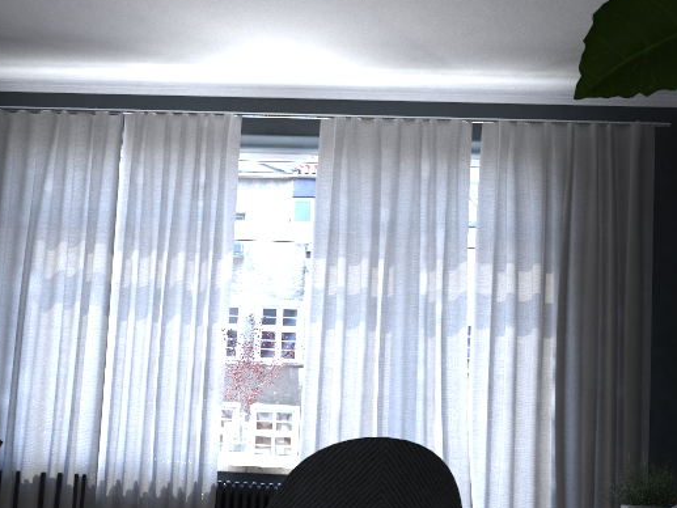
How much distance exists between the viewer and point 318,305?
6286mm

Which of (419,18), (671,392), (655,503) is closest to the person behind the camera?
(655,503)

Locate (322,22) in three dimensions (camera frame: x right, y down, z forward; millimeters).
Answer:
(-78, -1137, 5828)

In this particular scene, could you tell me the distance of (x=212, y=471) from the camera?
615cm

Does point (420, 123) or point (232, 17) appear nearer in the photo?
point (232, 17)

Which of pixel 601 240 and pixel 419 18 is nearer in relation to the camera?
pixel 419 18

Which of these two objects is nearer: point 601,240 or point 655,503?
point 655,503

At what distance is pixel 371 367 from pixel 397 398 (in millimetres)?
219

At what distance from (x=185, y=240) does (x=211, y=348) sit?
0.64m

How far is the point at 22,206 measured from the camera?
6574 mm

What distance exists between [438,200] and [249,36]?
4.41ft

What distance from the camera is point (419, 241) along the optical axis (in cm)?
629

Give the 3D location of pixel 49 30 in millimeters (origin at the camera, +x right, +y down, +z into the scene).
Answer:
(-1500, -1152, 6109)

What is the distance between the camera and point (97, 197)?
6.50 m

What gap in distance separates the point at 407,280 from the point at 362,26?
1359 mm

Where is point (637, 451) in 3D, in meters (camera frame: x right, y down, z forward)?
(1.55, 1.02, 5.97)

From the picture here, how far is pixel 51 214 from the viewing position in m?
6.51

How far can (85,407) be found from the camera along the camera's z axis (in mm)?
6304

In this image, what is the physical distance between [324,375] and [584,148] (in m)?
1.88

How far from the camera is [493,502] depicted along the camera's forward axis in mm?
5955

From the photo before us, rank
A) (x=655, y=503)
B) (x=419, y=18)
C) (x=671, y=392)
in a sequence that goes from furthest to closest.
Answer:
(x=671, y=392), (x=419, y=18), (x=655, y=503)

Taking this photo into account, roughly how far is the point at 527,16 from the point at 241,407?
8.44 ft

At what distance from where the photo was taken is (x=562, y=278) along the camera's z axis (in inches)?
244
